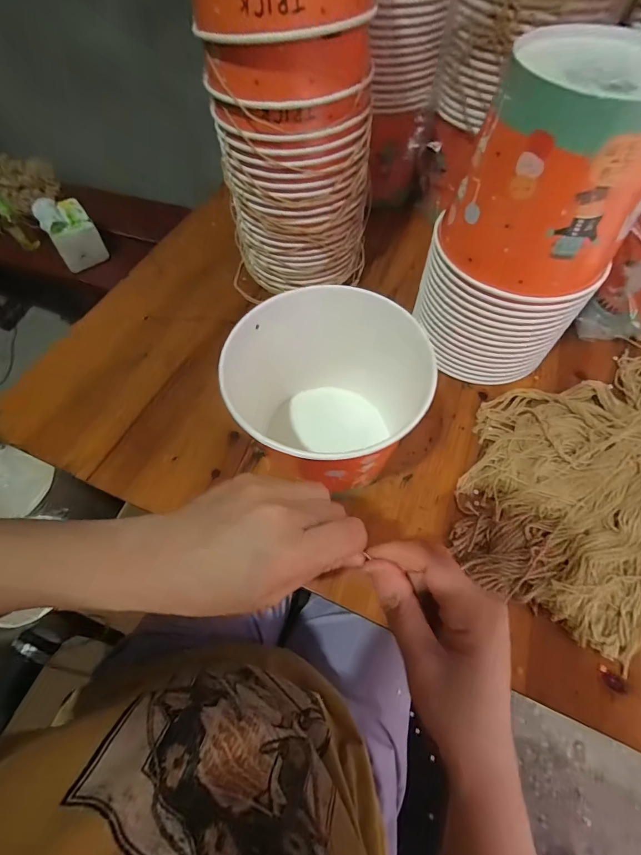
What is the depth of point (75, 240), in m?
0.80
